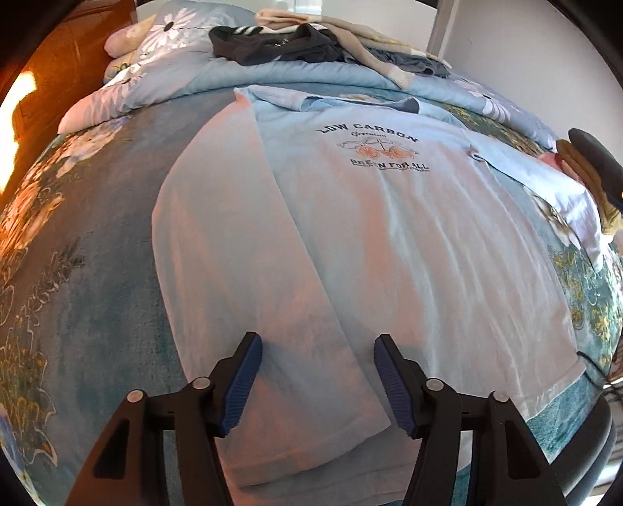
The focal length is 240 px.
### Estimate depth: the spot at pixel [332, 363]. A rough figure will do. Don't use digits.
Eleven centimetres.

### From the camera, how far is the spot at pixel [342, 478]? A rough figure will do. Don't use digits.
Nine centimetres.

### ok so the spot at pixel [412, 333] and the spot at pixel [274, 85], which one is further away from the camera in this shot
The spot at pixel [274, 85].

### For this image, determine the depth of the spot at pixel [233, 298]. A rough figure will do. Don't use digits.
Thirteen centimetres.

